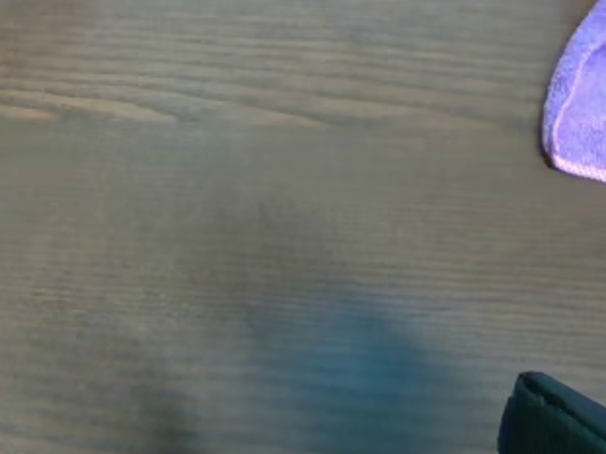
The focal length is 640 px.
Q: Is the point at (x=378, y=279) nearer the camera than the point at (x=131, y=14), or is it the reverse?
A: the point at (x=378, y=279)
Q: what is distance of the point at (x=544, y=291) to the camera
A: 26.8cm
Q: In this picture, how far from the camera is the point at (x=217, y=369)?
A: 23.2cm
